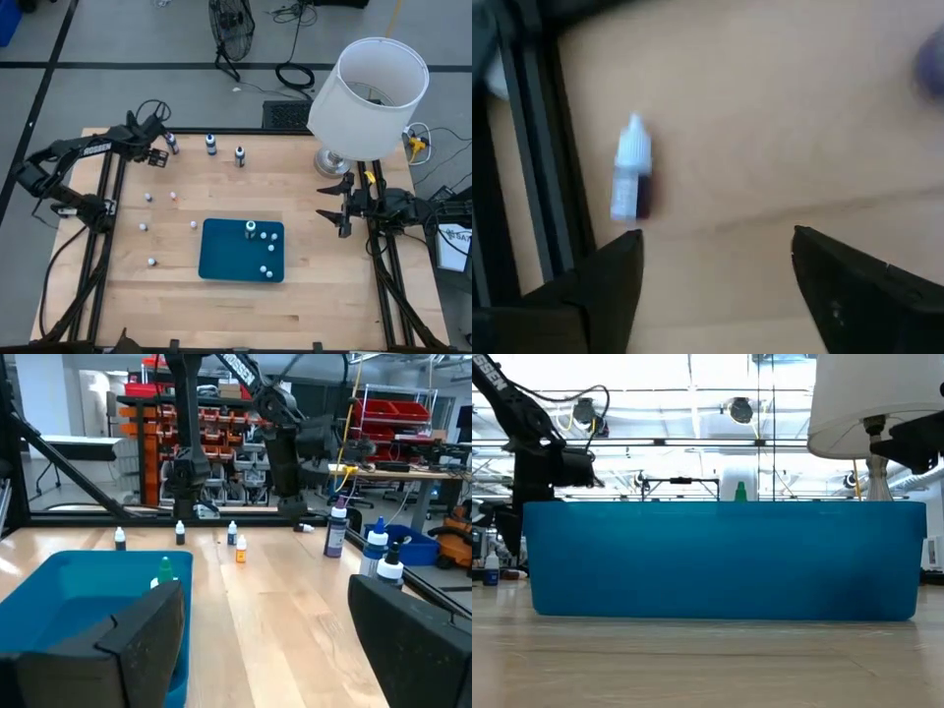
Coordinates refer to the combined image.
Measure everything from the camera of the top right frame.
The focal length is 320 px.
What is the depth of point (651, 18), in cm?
15.9
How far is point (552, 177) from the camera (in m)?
0.152
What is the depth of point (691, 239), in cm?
15.3
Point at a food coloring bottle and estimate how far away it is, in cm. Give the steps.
Pixel: (631, 177)
Endpoints: (629, 222), (637, 114)
Size in pixels = √((637 - 629)² + (222 - 114)²) = 108 px
Real size ≈ 5.2 cm
Distance from the camera = focal length · real size / size in pixels = 320 · 5.2 / 108 = 15.4 cm
